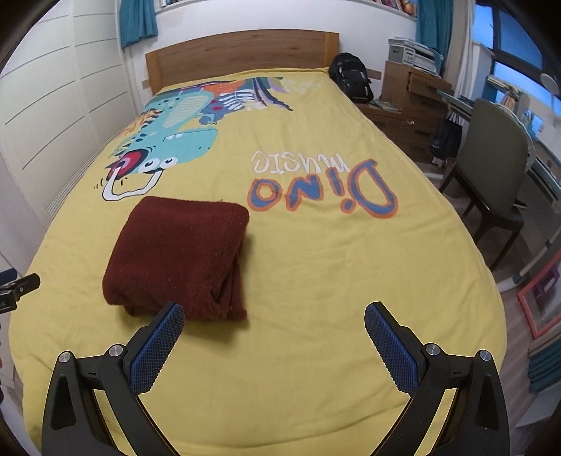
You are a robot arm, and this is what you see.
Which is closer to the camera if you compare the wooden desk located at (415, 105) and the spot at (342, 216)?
The spot at (342, 216) is nearer the lens.

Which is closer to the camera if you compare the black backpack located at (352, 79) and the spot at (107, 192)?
The spot at (107, 192) is nearer the lens.

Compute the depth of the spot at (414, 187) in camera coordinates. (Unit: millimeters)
About 515 millimeters.

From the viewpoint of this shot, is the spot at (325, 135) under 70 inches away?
Yes

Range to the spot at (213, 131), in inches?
Maybe 29.9 inches.

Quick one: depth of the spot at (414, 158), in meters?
Looks like 1.587 meters.

